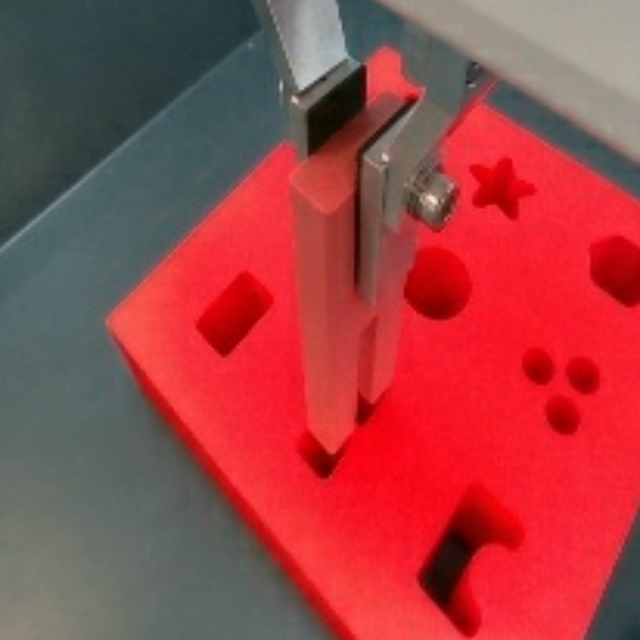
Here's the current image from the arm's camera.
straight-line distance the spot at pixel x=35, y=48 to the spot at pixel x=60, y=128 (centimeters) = 4.0
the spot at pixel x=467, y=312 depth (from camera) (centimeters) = 23.4
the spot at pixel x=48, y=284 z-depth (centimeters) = 31.9
